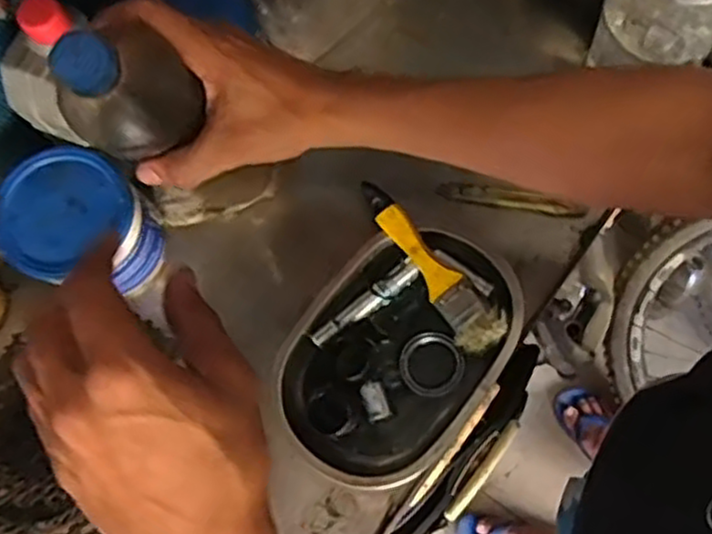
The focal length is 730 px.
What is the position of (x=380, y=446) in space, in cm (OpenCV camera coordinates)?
(2.1, 14.4, 58.3)

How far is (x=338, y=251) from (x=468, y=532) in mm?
799

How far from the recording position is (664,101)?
0.369 metres

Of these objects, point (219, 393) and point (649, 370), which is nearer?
point (219, 393)

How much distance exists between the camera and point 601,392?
1.336 m

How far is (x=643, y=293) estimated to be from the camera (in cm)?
118.0

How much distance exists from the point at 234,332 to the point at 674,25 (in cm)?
47.1

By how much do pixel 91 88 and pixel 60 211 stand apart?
20.9 centimetres

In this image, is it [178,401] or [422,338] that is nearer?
[178,401]

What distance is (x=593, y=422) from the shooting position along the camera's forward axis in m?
1.334

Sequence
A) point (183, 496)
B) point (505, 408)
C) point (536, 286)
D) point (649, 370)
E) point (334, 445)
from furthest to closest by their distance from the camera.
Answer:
1. point (649, 370)
2. point (505, 408)
3. point (536, 286)
4. point (334, 445)
5. point (183, 496)

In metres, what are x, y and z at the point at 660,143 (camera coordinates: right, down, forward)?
(0.165, -0.067, 0.378)

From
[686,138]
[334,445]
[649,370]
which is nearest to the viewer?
[686,138]

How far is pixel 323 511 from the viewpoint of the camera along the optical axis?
58.1cm

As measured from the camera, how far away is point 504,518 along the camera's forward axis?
1345 mm

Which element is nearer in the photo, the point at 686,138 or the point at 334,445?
the point at 686,138

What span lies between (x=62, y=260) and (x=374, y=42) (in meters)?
0.331

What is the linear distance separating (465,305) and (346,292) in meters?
0.103

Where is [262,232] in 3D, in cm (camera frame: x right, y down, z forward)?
(-8.8, -3.3, 71.1)

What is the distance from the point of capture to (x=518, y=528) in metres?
1.324

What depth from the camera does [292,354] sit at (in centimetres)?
59.8

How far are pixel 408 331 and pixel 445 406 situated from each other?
8.3 centimetres

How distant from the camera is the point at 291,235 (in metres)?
0.726
